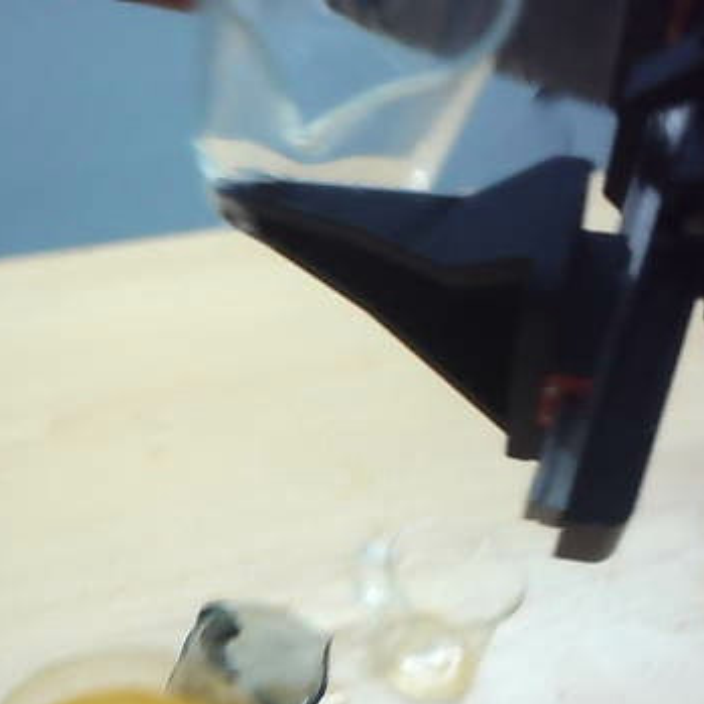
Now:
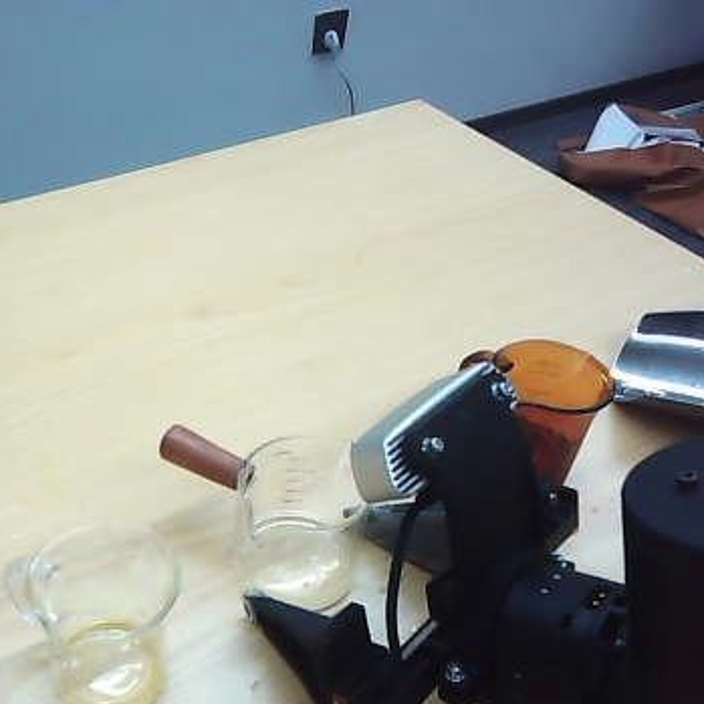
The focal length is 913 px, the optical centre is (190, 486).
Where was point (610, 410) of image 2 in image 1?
out of view
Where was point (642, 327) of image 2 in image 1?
out of view
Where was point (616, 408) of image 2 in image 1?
out of view
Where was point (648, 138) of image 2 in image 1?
out of view
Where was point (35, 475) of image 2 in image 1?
[344, 471]
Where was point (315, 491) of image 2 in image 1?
hidden
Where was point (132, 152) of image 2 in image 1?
hidden
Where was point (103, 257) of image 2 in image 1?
hidden
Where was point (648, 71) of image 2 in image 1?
out of view
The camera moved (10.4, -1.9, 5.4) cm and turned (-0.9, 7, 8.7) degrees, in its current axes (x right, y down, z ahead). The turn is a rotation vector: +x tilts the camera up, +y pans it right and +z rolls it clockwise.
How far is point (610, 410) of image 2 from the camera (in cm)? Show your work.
Same point in image 1: out of view, so can't triangulate
Depth ≈ 52.9 cm
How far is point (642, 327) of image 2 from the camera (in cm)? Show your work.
Same point in image 1: out of view, so can't triangulate
Depth ≈ 55.3 cm
